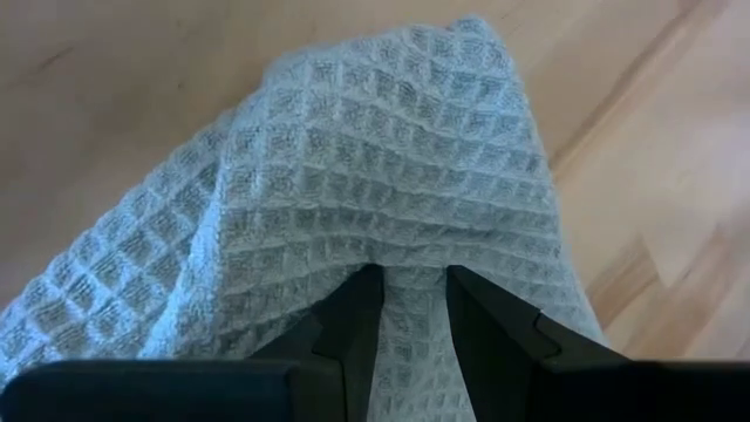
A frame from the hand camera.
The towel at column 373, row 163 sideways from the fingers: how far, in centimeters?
left: 1.1 centimeters
